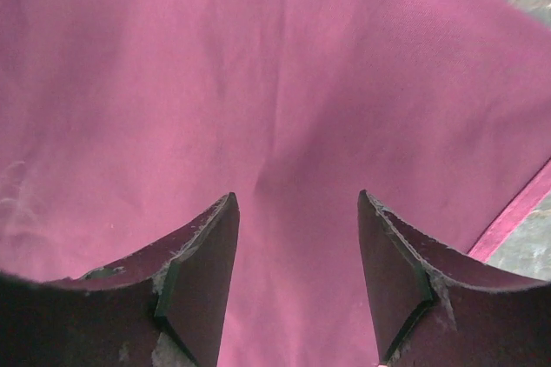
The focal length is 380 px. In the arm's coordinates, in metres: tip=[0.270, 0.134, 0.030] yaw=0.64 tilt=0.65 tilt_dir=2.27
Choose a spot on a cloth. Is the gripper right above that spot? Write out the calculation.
Cloth: at (291, 77)
Spot straight below the gripper: (300, 184)
Gap right in the picture ≈ -0.003 m
Gap up in the picture ≈ 0.047 m
Picture right, in the arm's axes = (cos(yaw), sin(yaw)) = (cos(0.64), sin(0.64)) = (0.802, 0.597)
Picture up, in the arm's axes = (-sin(yaw), cos(yaw)) = (-0.597, 0.802)
Move = gap right × picture right + gap up × picture up = -0.003 × (0.802, 0.597) + 0.047 × (-0.597, 0.802) = (-0.030, 0.036) m
Target = tip + move = (0.270, 0.134) + (-0.030, 0.036) = (0.240, 0.170) m
Length of the move = √((-0.030)² + 0.036²) = 0.047 m
Lined up (within 0.02 m)? 0.047 ≥ 0.02, so no
